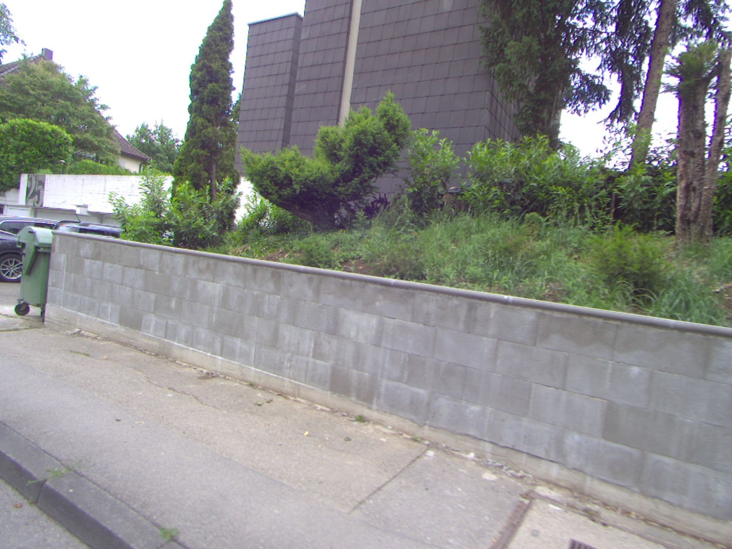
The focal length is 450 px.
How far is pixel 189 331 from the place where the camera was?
5231 millimetres

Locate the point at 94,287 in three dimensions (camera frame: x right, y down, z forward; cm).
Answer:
(-375, 18, 633)

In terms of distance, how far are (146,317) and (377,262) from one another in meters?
2.94

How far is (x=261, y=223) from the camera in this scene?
10644mm

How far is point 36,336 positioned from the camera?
6201 millimetres

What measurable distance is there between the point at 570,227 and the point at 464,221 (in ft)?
4.76

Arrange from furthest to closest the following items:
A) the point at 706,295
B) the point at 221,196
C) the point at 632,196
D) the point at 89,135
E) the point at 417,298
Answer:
the point at 89,135 > the point at 221,196 > the point at 632,196 > the point at 706,295 > the point at 417,298

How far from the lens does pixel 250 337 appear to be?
468 cm

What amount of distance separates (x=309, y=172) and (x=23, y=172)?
1954cm

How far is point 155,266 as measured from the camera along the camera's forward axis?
18.4 ft

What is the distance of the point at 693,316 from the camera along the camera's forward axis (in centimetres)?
381

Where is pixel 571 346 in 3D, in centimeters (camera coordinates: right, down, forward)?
(142, 47, 306)

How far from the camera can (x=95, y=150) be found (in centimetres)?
2936

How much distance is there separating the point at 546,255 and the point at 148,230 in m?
6.76

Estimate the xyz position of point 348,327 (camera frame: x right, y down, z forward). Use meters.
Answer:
(-0.15, 0.46, 4.04)

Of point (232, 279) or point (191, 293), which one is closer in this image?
point (232, 279)

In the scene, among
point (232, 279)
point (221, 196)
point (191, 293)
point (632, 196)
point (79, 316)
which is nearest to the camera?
point (232, 279)

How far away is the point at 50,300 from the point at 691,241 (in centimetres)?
867

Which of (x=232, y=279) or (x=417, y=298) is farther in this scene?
(x=232, y=279)

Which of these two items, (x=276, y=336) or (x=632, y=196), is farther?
(x=632, y=196)

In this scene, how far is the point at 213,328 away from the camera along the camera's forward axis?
4.98 m

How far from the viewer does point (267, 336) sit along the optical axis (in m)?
4.56

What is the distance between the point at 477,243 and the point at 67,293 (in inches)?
233
